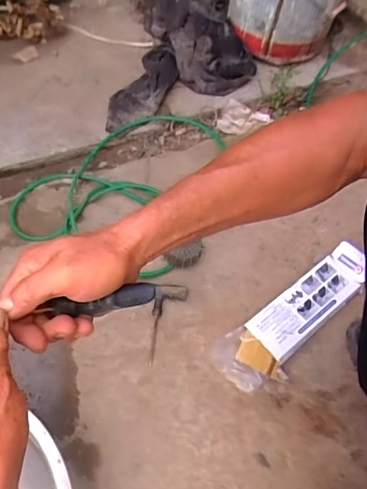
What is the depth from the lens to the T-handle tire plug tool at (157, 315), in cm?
70.2
